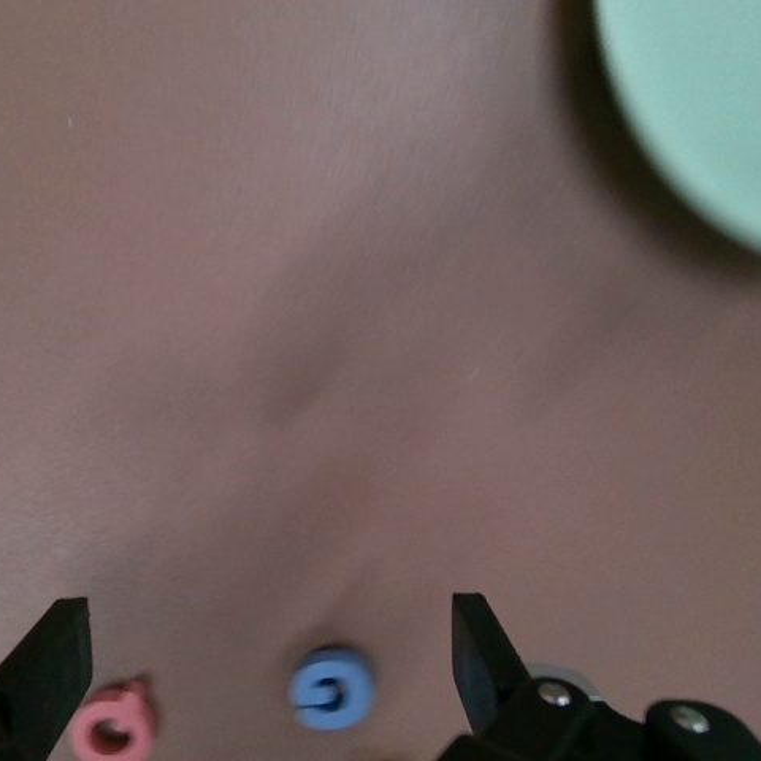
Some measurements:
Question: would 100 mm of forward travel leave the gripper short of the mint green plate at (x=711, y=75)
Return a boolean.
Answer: false

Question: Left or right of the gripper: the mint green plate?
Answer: right

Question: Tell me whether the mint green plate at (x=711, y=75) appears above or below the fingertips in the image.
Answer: above

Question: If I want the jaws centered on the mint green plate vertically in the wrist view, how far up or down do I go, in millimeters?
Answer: 160 mm up

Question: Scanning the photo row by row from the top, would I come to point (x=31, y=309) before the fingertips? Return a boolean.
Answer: true

